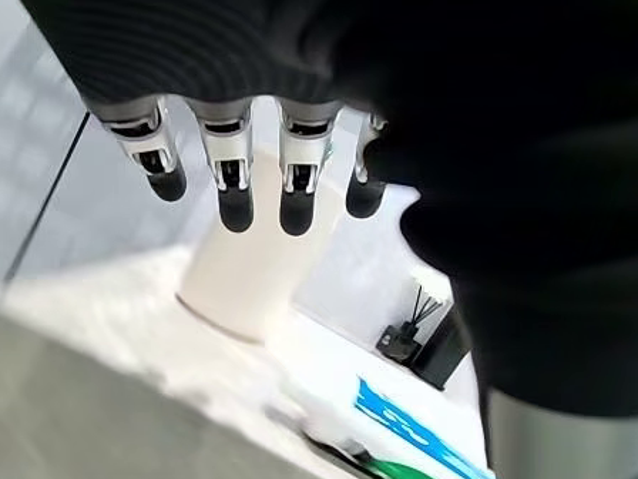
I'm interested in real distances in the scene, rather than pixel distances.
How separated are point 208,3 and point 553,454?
0.276 feet

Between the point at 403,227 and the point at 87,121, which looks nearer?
the point at 403,227

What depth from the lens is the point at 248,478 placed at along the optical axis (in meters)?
0.20

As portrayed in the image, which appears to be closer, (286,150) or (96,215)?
(286,150)

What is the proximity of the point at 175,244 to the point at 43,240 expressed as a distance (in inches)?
7.21

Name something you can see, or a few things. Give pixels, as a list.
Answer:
- tube (420, 464)
- cup (244, 278)

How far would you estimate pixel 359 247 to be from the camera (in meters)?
0.67

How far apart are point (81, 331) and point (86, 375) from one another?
0.076 ft

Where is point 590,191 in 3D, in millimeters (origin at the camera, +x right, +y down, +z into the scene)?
(29, -5, 52)

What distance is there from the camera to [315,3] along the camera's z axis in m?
0.06

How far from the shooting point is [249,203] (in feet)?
0.59

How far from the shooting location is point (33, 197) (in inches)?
22.97

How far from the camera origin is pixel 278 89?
0.09 meters

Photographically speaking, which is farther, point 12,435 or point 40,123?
point 40,123

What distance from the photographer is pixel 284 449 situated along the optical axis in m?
0.20

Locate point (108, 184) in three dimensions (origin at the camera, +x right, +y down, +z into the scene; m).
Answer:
(-0.296, -0.078, 0.601)

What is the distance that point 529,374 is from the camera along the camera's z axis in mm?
65
